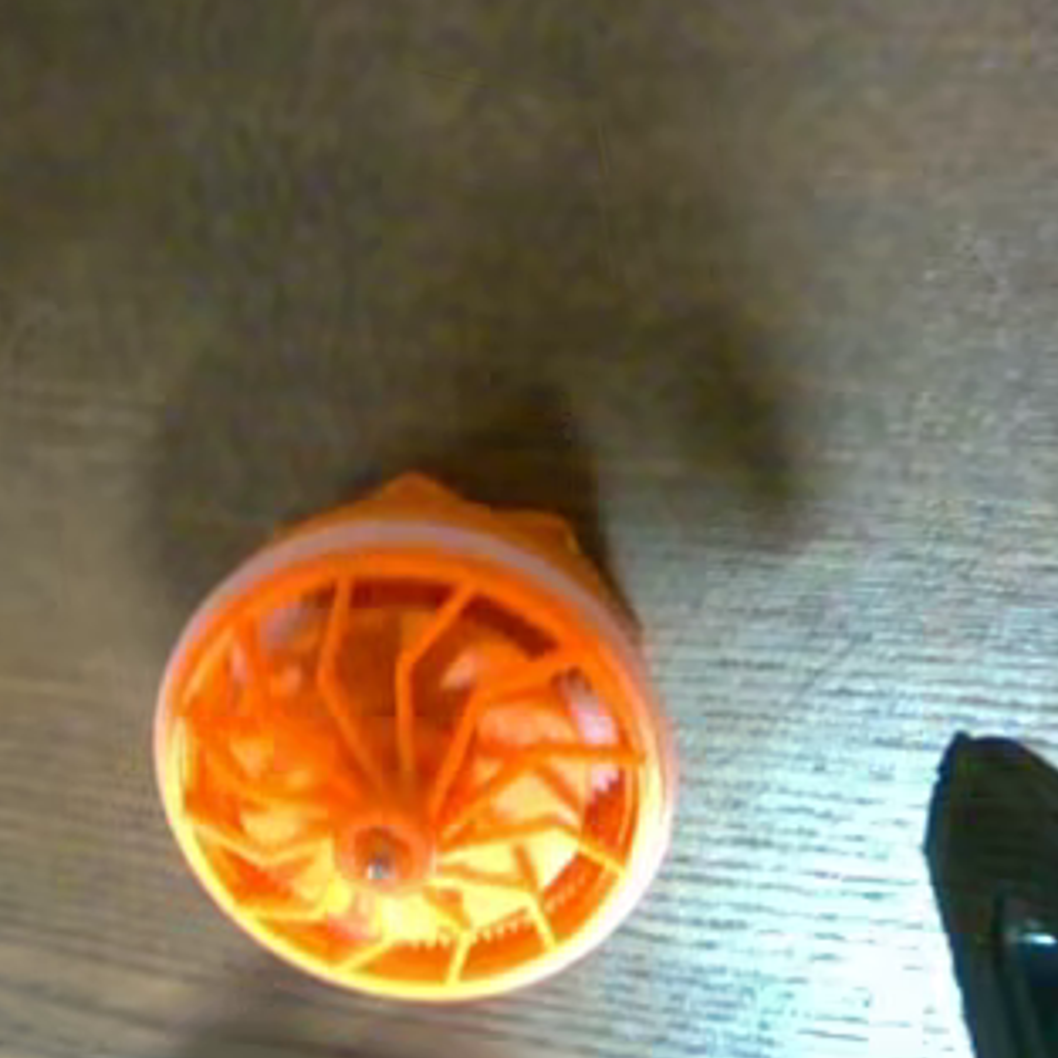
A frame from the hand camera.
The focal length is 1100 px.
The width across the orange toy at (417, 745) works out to 5.2 centimetres.
